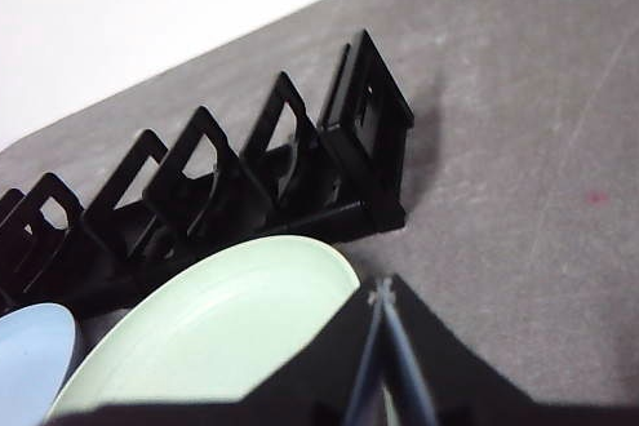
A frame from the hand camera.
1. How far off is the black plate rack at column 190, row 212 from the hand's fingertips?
~30.0 centimetres
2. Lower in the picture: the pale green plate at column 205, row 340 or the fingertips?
the pale green plate at column 205, row 340
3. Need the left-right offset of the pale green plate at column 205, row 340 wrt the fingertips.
10.7 centimetres left
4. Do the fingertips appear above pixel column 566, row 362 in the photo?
yes
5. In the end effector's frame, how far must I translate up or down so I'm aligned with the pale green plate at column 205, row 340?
14.8 centimetres down
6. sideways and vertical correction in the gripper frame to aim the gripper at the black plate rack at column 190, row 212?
13.3 centimetres left, then 9.6 centimetres down
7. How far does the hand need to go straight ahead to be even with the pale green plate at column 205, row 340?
~18.0 centimetres
